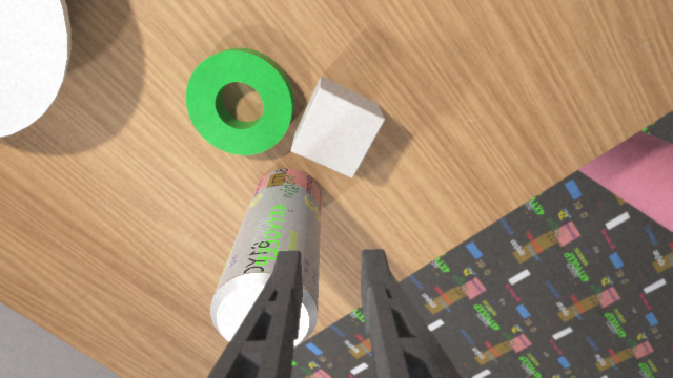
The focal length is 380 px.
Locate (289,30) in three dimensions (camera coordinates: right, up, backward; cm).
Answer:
(-3.1, 10.5, -25.2)

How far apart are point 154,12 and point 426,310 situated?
1209mm

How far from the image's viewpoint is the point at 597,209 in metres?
1.10

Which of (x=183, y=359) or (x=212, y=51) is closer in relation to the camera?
(x=212, y=51)

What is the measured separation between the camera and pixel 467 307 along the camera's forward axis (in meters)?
1.25

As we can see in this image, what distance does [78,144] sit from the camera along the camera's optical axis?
283mm

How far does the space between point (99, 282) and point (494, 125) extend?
14.18 inches

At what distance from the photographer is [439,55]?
26.1 cm

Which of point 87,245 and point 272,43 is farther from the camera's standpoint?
point 87,245

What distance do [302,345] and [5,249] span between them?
1.12 metres

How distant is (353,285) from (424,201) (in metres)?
0.10

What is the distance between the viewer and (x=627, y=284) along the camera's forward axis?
122.6 centimetres

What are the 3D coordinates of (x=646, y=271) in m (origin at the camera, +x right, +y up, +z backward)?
(0.982, -0.262, -1.205)

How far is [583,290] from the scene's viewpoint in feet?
4.05

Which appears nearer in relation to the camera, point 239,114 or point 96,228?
point 239,114

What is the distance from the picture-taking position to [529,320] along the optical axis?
4.224 ft

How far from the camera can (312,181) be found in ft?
0.96
